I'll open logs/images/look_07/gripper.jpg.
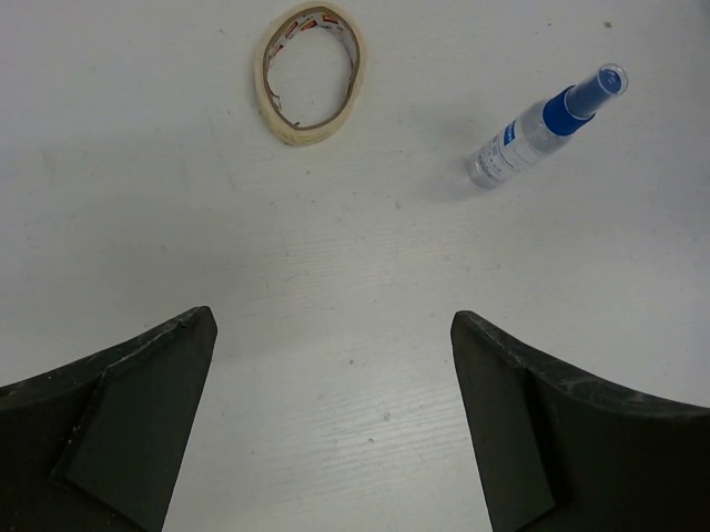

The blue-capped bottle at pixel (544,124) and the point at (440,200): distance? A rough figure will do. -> Approximately 96 mm.
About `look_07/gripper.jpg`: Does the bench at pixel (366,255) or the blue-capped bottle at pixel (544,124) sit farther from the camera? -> Farther: the bench
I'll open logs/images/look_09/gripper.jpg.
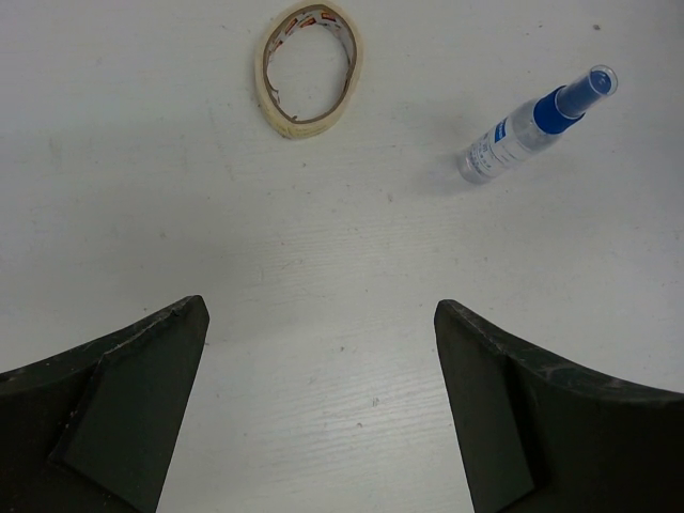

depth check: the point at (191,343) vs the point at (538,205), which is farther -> The point at (538,205) is farther.
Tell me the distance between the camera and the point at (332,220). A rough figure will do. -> 312 mm from the camera.
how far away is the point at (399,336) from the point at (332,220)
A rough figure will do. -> Around 99 mm, point to point.
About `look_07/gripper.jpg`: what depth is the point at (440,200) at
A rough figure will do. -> It's 328 mm away.
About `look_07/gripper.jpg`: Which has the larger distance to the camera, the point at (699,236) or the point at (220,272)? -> The point at (699,236), by depth.
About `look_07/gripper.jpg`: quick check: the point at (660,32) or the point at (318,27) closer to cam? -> Closer: the point at (318,27)
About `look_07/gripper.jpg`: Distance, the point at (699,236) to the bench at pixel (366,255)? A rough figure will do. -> It's about 286 mm.
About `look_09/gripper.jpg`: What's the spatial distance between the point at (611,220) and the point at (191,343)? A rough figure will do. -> I'd say 357 mm.
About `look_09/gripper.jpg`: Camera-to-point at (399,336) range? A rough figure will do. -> Its depth is about 311 mm.
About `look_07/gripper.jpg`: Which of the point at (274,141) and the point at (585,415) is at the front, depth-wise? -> The point at (585,415).
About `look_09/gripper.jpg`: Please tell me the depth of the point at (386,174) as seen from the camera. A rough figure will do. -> Roughly 323 mm.
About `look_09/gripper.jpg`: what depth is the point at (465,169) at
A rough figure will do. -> I'd say 324 mm.
